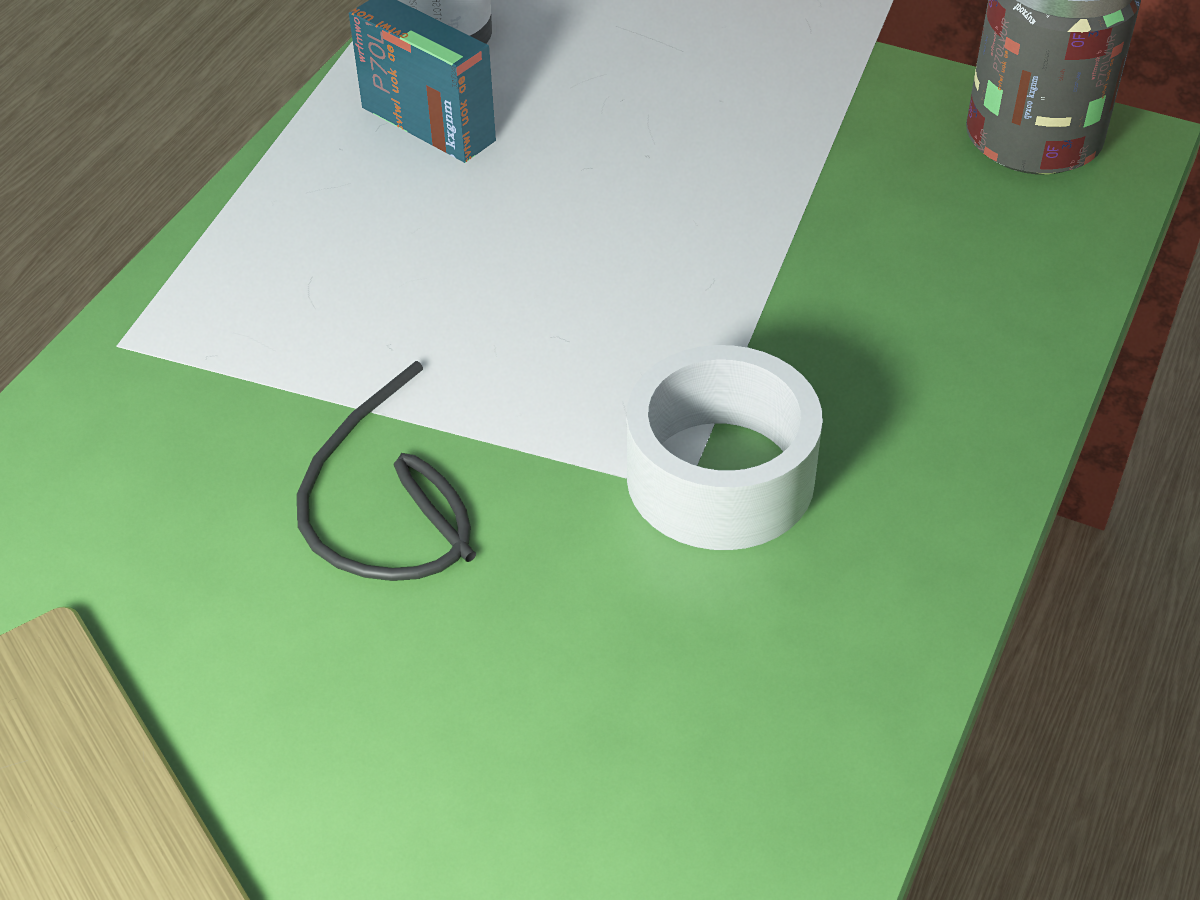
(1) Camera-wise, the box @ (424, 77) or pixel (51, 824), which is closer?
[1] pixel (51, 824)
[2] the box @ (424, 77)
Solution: 1
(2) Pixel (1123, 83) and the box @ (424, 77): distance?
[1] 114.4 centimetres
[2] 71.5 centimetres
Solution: 2
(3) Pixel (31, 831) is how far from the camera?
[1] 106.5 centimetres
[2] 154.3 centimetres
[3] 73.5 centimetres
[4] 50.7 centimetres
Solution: 3
